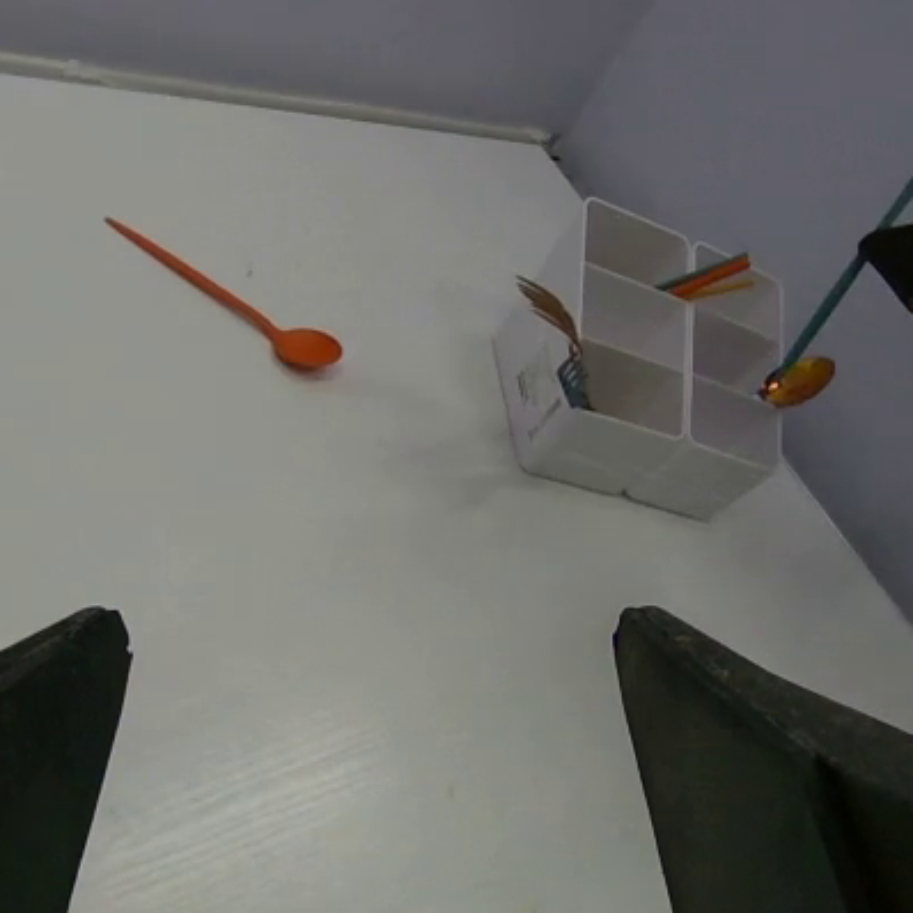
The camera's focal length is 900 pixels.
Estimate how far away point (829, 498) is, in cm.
85.2
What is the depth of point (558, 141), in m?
1.019
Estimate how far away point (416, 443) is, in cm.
59.6
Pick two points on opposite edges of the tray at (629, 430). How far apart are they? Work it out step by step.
True size ≈ 21.7 cm
Edge pixels: (512, 314), (779, 424)
Size in the image = √((779 − 512)² + (424 − 314)²) = 289 px
